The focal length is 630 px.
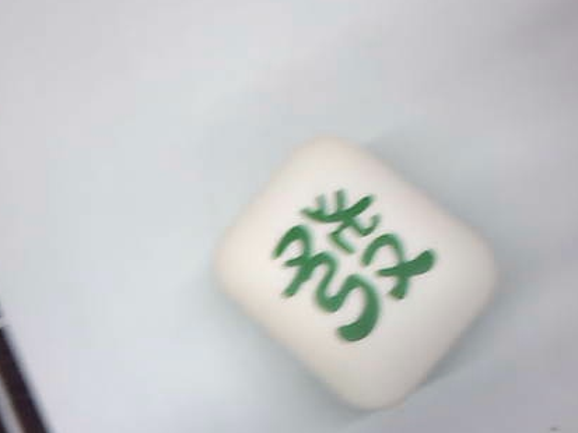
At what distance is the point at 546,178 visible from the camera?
0.298 m

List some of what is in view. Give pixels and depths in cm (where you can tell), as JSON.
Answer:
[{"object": "white handle-like bracket", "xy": [11, 395]}, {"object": "table", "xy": [174, 59], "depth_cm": 34.6}, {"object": "mahjong", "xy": [354, 270], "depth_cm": 24.2}]

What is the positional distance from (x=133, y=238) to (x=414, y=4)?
188mm

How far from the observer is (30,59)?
0.360 m

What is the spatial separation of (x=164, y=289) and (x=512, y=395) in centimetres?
17.0

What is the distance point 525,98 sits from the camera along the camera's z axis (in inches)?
12.17

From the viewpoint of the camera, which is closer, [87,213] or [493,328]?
[493,328]

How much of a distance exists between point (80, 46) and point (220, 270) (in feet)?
0.574

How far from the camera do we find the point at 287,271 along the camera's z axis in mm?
248

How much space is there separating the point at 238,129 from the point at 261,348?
11.3cm

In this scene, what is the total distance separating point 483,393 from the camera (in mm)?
280

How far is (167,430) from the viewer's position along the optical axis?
0.300m

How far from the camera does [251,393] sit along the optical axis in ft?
0.977

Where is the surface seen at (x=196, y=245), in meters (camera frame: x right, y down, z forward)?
(-0.047, 0.014, 0.319)

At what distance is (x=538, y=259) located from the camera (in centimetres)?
29.0

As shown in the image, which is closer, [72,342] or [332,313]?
[332,313]

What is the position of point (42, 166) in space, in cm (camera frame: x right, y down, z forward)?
(-13.3, -2.7, 34.3)
